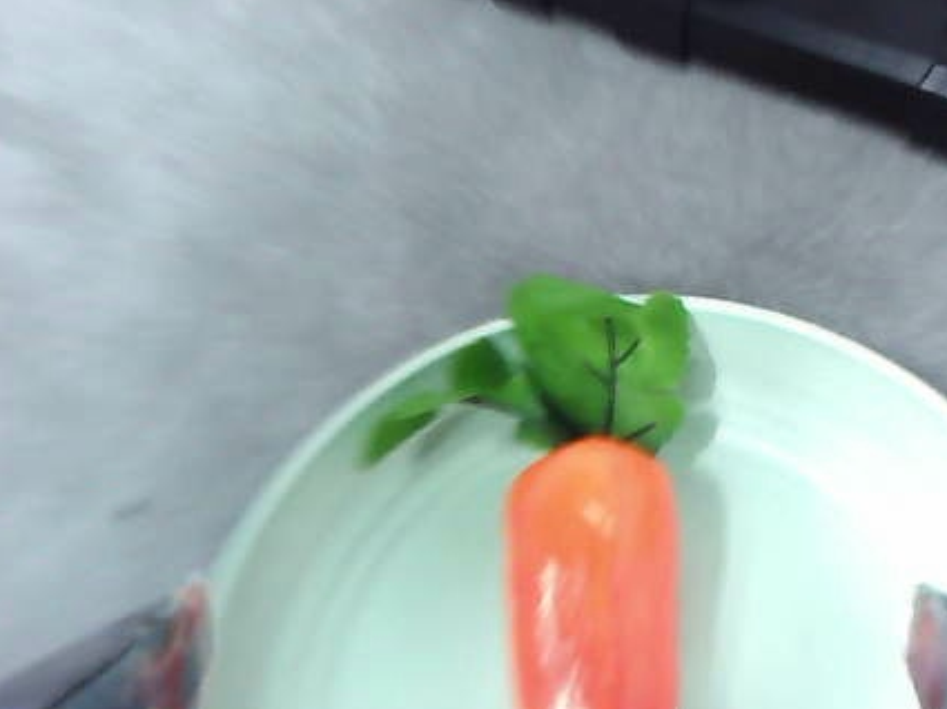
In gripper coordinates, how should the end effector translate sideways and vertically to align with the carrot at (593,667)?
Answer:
0.006 metres to the right and 0.048 metres down
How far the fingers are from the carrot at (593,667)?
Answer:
0.074 metres
